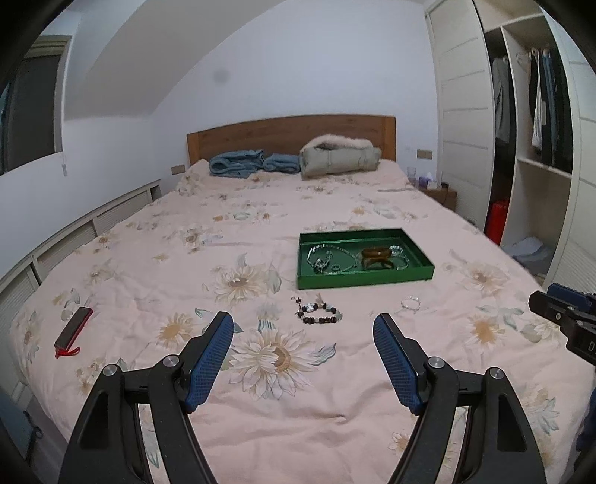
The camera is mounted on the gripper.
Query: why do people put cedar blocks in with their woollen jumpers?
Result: to keep moths away
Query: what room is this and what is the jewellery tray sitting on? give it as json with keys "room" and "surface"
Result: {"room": "bedroom", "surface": "bed with a floral cover"}
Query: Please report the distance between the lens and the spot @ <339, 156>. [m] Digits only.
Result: 1.39
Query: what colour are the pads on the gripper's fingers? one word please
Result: blue
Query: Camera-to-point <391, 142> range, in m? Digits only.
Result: 1.71
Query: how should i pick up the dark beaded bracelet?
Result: pinch it gently by a few beads and lift slowly so the string doesn't get strained.
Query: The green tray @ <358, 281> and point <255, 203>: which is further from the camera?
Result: point <255, 203>
